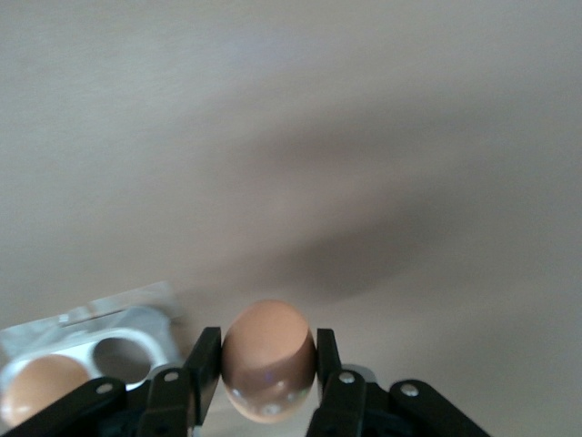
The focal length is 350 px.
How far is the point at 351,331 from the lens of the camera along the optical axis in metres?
0.271

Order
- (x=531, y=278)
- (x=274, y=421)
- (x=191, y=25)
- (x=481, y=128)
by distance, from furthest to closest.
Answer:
(x=531, y=278), (x=481, y=128), (x=191, y=25), (x=274, y=421)

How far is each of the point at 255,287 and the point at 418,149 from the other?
148mm

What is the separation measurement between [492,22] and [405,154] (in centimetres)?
9.4

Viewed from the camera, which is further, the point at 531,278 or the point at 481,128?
the point at 531,278

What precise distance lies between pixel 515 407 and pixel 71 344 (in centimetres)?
35.6

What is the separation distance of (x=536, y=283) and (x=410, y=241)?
0.362 ft

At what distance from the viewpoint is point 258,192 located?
0.236 metres

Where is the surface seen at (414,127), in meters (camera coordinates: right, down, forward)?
(0.079, -0.061, 0.230)

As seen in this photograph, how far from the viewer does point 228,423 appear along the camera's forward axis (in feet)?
0.945

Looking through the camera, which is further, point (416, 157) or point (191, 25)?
point (416, 157)

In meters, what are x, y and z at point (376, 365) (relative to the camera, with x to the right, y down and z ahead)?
(0.067, 0.117, 0.282)

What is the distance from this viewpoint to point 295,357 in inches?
5.43

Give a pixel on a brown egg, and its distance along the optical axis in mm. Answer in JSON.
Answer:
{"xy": [270, 365], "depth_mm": 134}

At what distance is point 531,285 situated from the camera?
27.0 centimetres

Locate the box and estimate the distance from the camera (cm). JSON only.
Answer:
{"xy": [137, 314], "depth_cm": 24.4}

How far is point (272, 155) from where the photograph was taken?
0.229m

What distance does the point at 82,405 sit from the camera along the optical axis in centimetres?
10.1

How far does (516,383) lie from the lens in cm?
29.7
